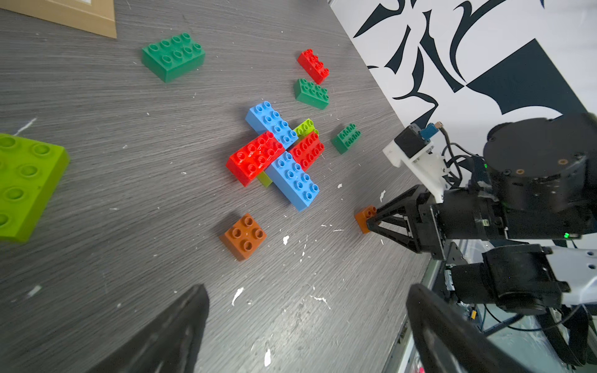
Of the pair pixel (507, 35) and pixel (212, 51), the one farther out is pixel (507, 35).
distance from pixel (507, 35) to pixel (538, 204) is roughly 20 inches
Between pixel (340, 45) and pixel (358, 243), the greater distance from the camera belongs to pixel (340, 45).
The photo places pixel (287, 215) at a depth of 11 inches.
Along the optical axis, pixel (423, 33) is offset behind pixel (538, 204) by 16 inches.
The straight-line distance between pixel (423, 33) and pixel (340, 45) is 9 inches.
